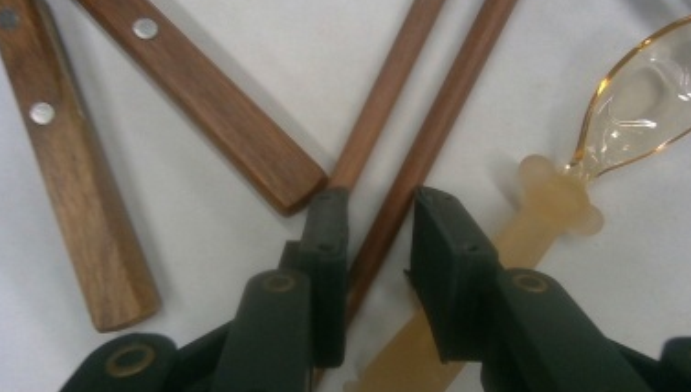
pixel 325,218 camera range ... 7.9 cm
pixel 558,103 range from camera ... 11.0 cm
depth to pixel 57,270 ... 11.7 cm
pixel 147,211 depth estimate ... 11.5 cm
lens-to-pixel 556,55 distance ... 11.0 cm
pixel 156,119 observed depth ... 11.5 cm
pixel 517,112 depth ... 11.1 cm
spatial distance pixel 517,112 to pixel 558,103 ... 1.1 cm
